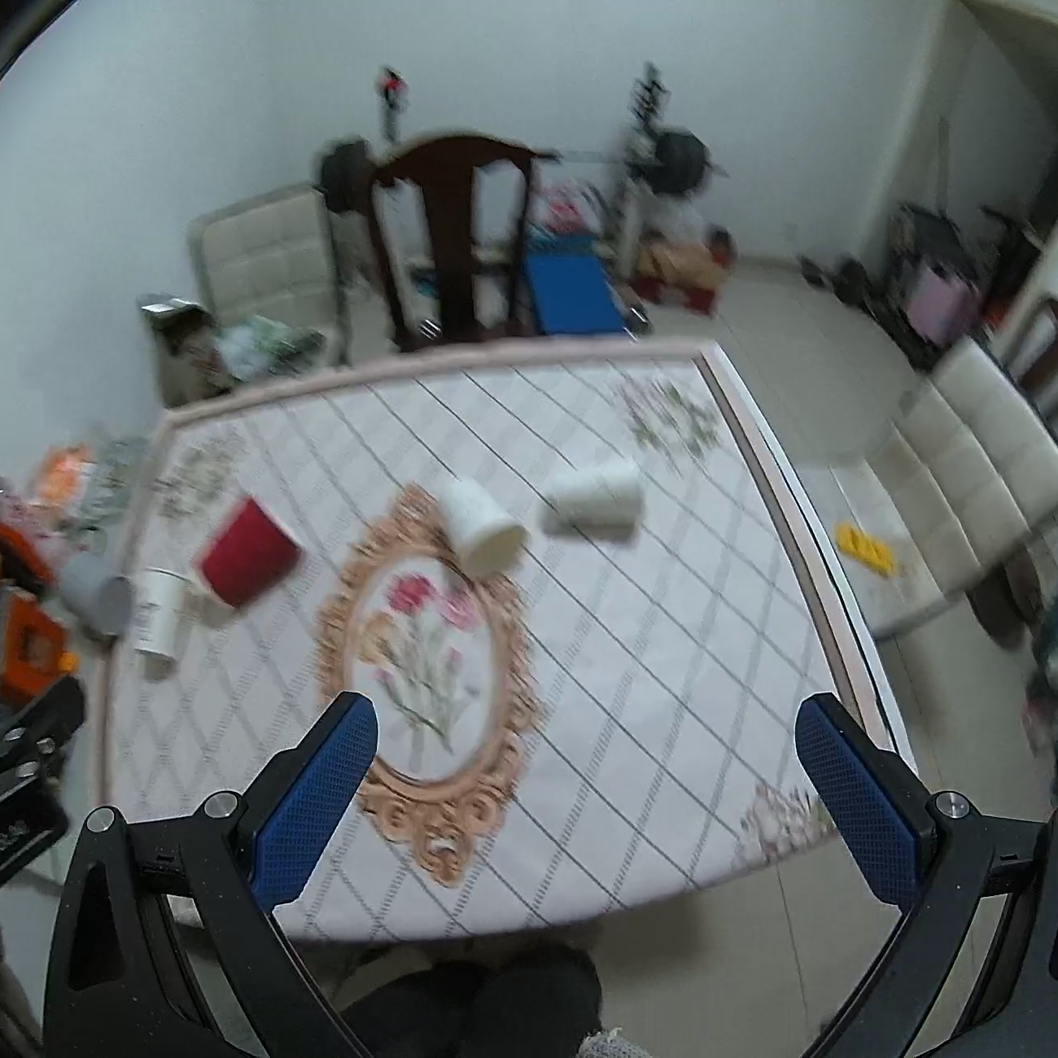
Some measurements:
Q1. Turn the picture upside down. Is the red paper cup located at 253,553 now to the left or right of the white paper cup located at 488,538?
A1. Right.

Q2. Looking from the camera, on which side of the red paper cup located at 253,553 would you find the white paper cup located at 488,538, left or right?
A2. Right.

